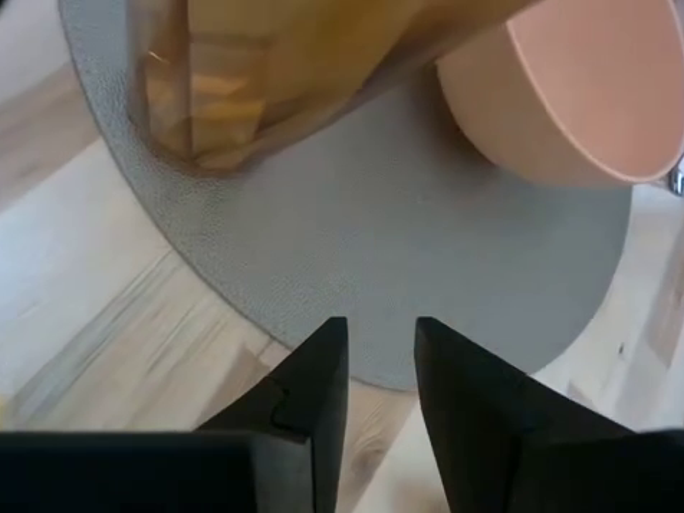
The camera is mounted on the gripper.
nearer the camera? the spot at pixel (479, 188) or the spot at pixel (473, 56)
Answer in a sentence.

Checking the spot at pixel (479, 188) against the spot at pixel (473, 56), the one with less depth is the spot at pixel (473, 56).

Please verify whether the lens is less than 3 cm from the spot at pixel (326, 421). Reply YES or NO.

NO

Could you estimate how far the spot at pixel (382, 82) is from the camera? Answer in a sentence.

From the lens, the spot at pixel (382, 82) is about 11.1 cm away.

From the camera's point of view, is the spot at pixel (476, 298) more than 10 cm away? Reply YES or NO.

YES

Estimate the camera's range to the spot at pixel (223, 305). Answer in a sentence.

The image puts the spot at pixel (223, 305) at a depth of 17.9 cm.

What's the spatial distance between the spot at pixel (382, 82) and the spot at pixel (473, 56)? Reply in plain English.

Straight-line distance, the spot at pixel (382, 82) to the spot at pixel (473, 56): 10.0 cm.

how far away is the spot at pixel (59, 98) from the camera in this shot
Answer in a sentence.

From the viewpoint of this photo, the spot at pixel (59, 98) is 16.1 cm away.

